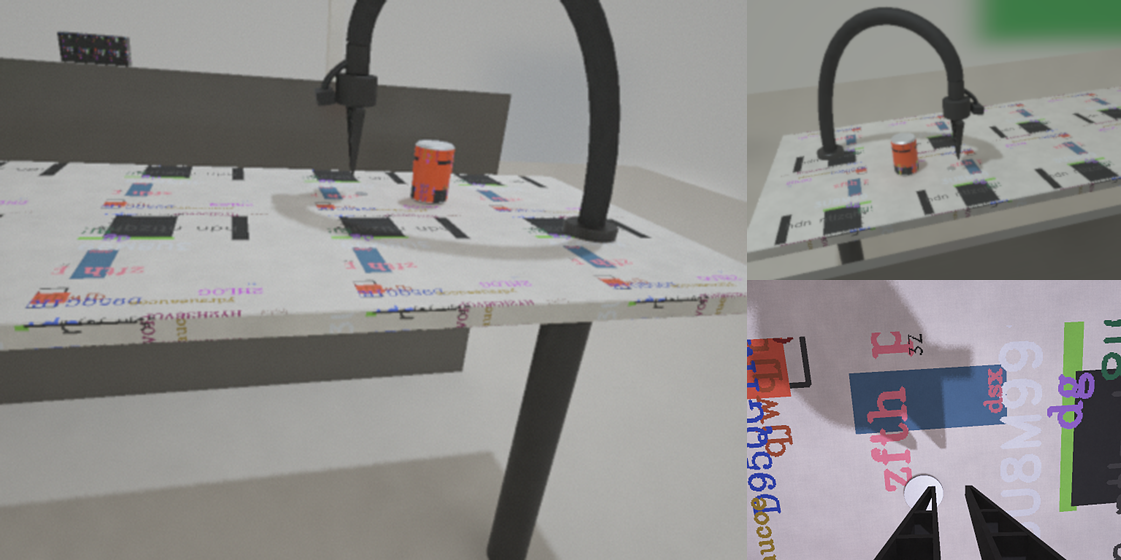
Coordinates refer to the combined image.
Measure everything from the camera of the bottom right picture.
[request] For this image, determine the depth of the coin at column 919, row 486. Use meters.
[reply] 0.174 metres
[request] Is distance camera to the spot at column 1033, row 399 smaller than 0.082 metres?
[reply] no
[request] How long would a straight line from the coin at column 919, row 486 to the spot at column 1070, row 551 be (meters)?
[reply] 0.117 metres
